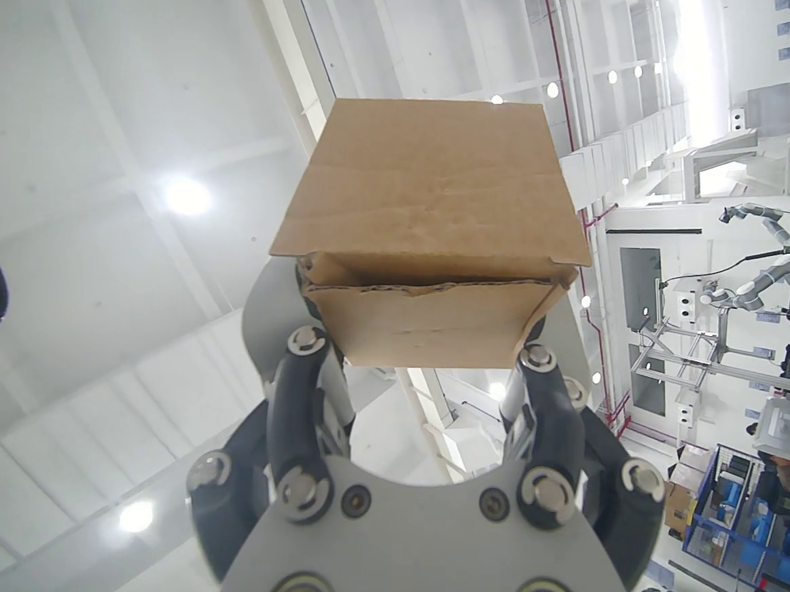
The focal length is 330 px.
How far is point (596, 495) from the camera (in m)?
0.074
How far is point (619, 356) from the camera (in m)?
5.376
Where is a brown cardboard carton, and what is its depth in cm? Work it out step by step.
Pixel: (433, 230)
Edge pixels: (278, 230), (584, 237)
Size in the image = √((584 − 278)² + (237 − 230)²) = 306 px
True size ≈ 8.3 cm
Depth = focal length × true size / size in the image = 330 × 8.3 / 306 = 9.0 cm
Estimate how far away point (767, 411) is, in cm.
343.3
